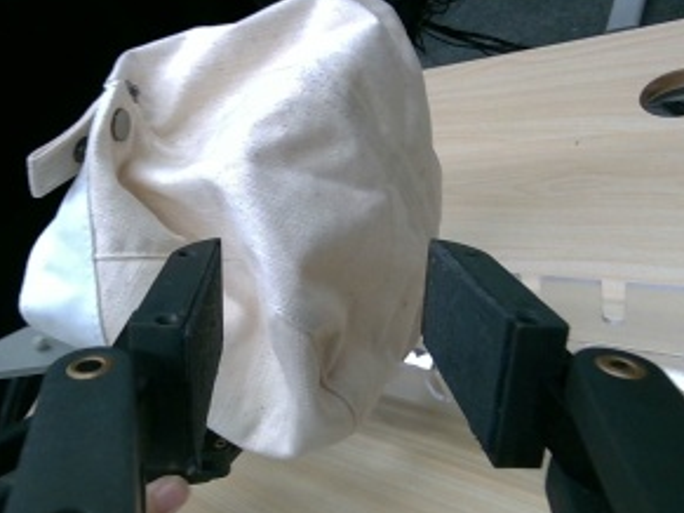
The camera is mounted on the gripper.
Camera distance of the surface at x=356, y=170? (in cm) 18.9 cm
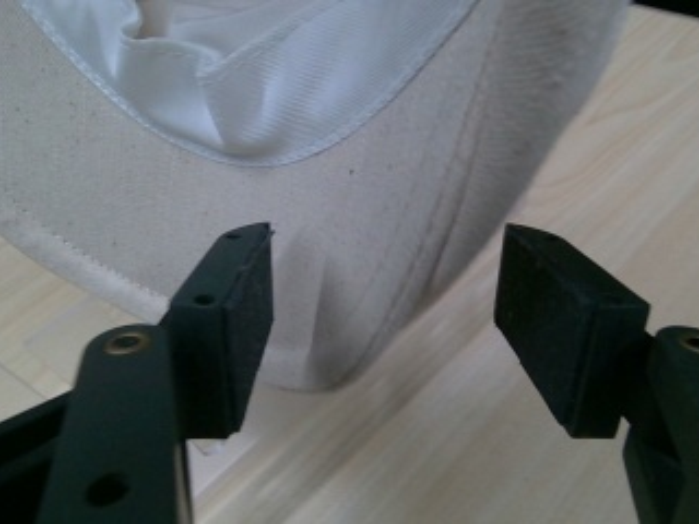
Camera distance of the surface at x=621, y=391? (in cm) 8.1 cm
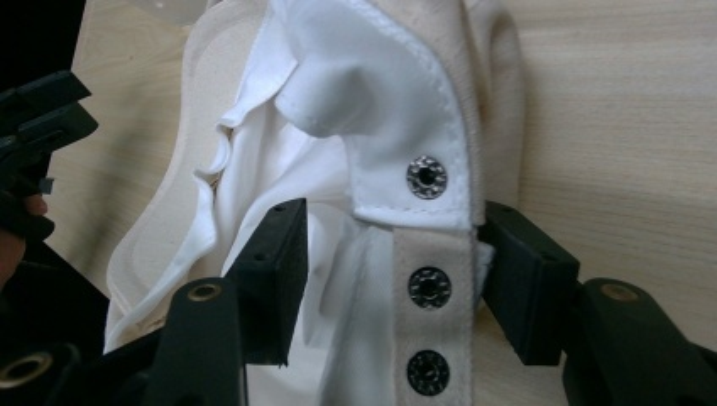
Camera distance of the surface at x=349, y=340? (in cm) 9.3 cm
